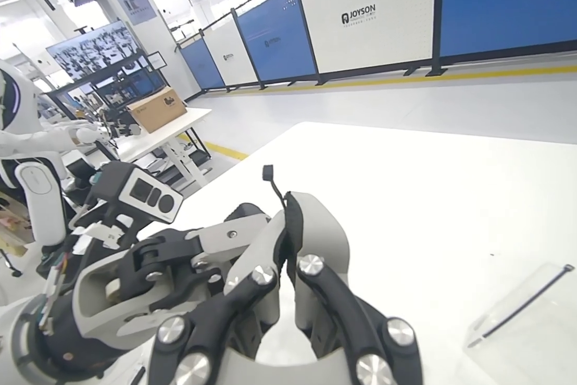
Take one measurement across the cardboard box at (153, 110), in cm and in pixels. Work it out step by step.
True size ~ 29.7 cm
Opposite edges: (136, 120), (178, 97)
Apparent size = sqrt((178 - 136)**2 + (120 - 97)**2) = 48 px
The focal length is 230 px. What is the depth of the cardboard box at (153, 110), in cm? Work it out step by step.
Depth = focal length * true size / apparent size = 230 * 29.7 / 48 = 142.3 cm
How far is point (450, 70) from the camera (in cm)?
189.5
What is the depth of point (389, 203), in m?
0.350
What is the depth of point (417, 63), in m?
2.029
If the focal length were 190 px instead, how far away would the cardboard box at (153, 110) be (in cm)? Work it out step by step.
Depth = focal length * true size / apparent size = 190 * 29.7 / 48 = 117.6 cm
